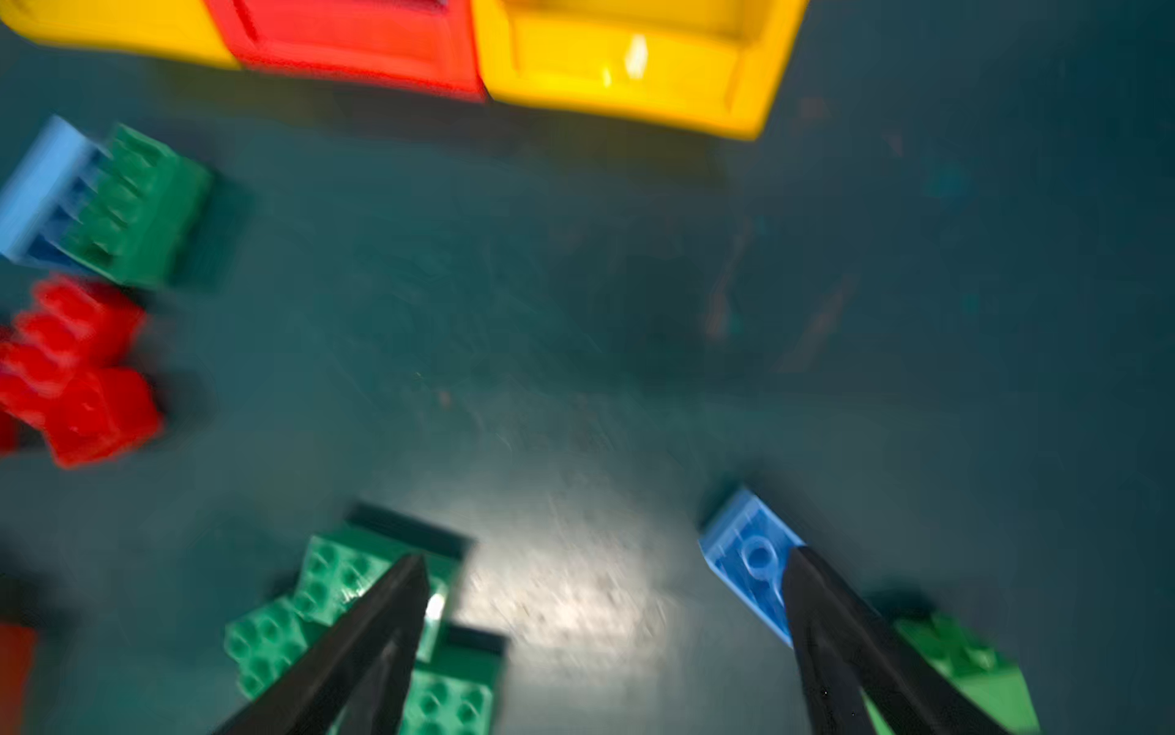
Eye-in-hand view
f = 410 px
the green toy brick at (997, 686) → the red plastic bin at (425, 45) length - 32.1 centimeters
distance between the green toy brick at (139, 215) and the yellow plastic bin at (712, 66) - 26.9 centimeters
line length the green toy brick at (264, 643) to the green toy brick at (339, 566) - 4.6 centimeters
